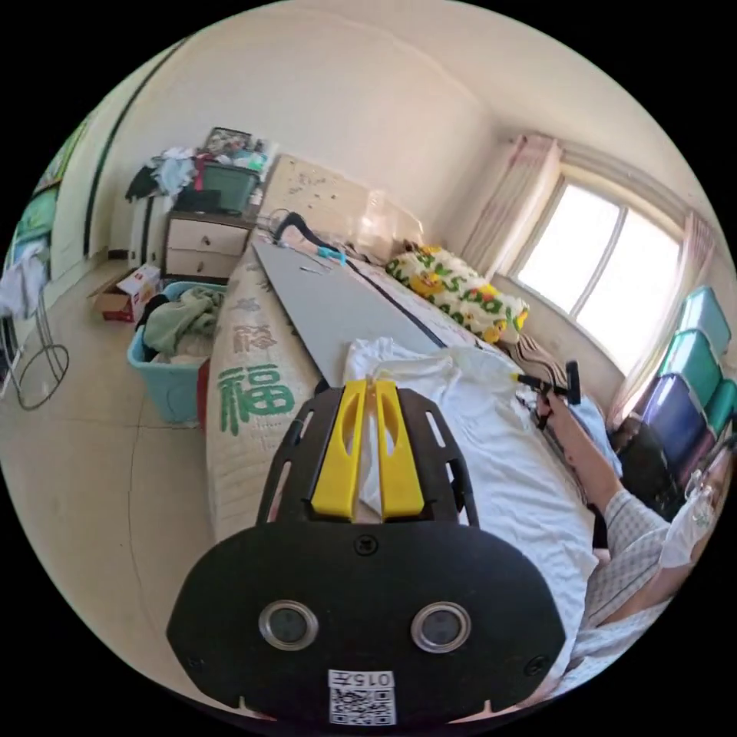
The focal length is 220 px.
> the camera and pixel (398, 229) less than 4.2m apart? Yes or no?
Yes.
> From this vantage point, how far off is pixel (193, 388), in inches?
19.9
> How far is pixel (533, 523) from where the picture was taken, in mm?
264
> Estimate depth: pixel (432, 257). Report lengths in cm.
156.1
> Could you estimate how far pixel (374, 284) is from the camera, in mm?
1089
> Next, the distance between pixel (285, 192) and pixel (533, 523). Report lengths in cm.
231.9
